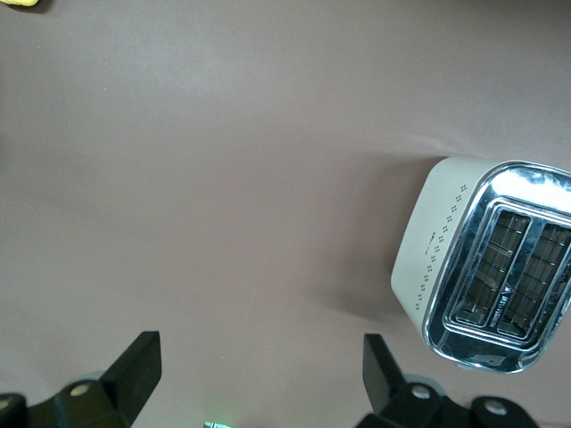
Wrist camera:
If the end effector travels 0.12 meters straight along where it's pointed, does it stop short of the toaster at [483, 269]?
Yes.

Which way should I jog the tool to line it up with the toaster at [483, 269], left or right?
My answer: right.

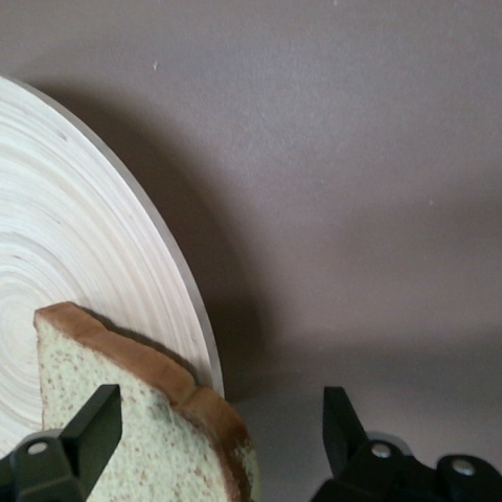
Which way should I jog the tool to line it up with the bread at [184, 450], left or right?
My answer: left.

